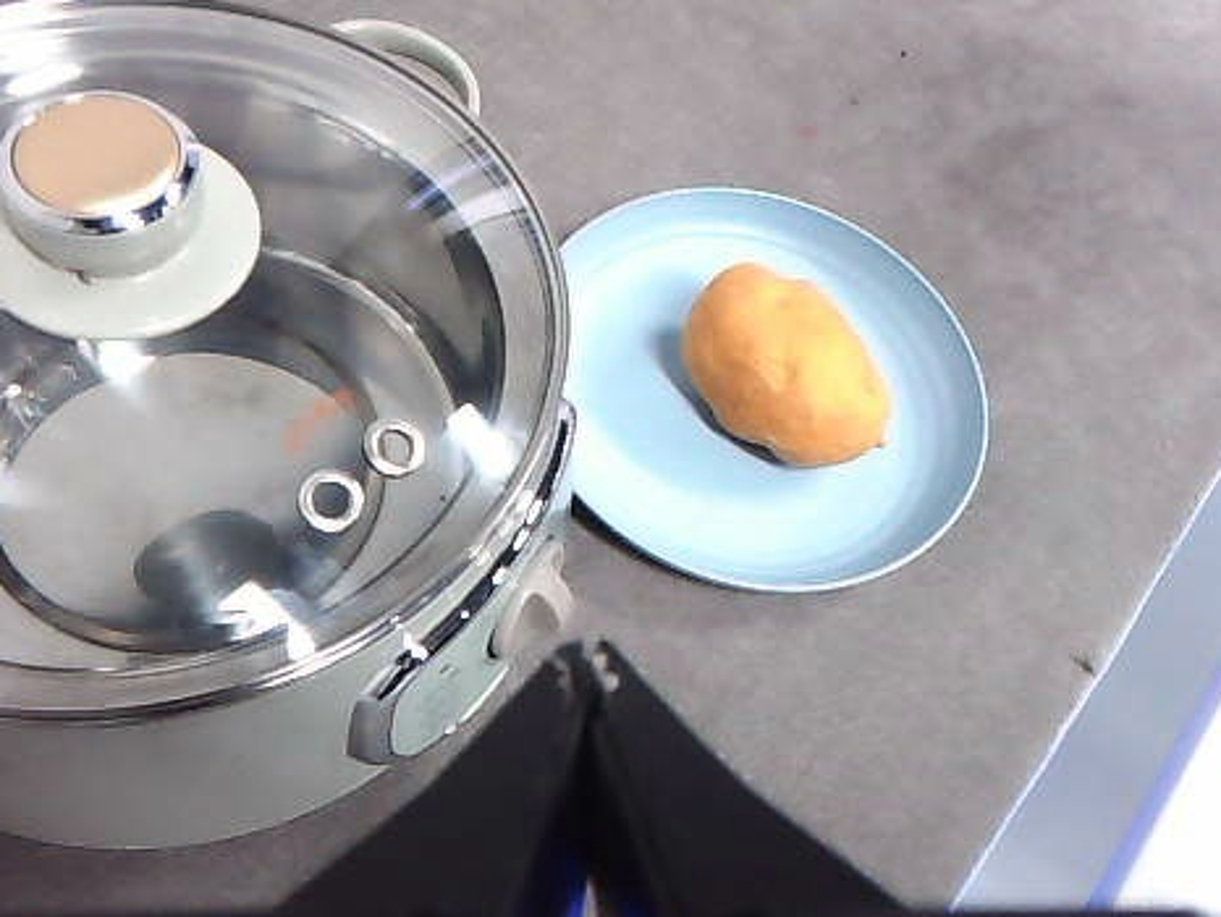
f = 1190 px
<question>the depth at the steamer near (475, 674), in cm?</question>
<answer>Roughly 36.0 cm from the viewpoint.</answer>
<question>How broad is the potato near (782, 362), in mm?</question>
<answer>Roughly 66 mm.</answer>
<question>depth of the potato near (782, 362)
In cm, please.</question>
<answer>46.5 cm from the camera.</answer>
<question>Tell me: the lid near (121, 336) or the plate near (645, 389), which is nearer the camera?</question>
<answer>The nearer one is the lid.</answer>
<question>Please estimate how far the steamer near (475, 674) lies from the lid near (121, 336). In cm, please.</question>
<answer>Close to 14.1 cm.</answer>
